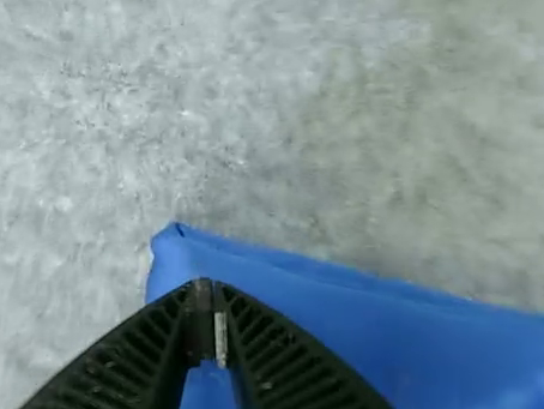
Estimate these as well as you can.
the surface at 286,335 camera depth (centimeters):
10.4
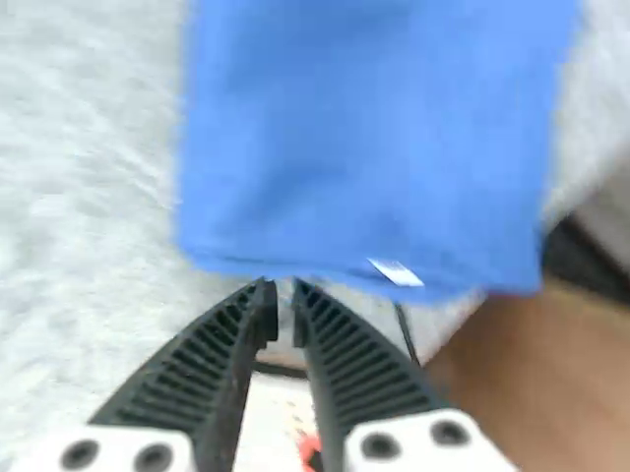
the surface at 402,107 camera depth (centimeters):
23.2
